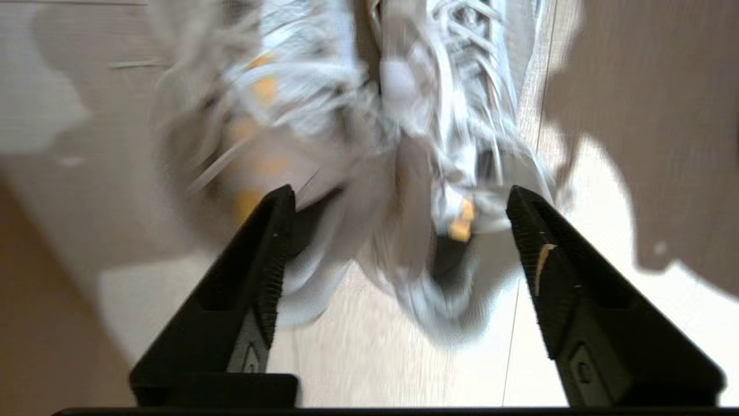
How do the spot at pixel (x=440, y=390) and the spot at pixel (x=37, y=90) compare, which is closer to the camera?
spot at pixel (x=37, y=90)
What's the 3D distance the spot at pixel (x=440, y=390) to the spot at pixel (x=67, y=101) in inches? Leave out the unit.
14.3
So how far is the spot at pixel (x=41, y=48) from the spot at pixel (x=605, y=43) in inches? Leave out the unit.
12.8
is the spot at pixel (x=41, y=48) closer than 4.9 inches to the camera
True or false?
false
distance from camera to the spot at pixel (x=566, y=114) in inches? Leave out the unit.
9.5
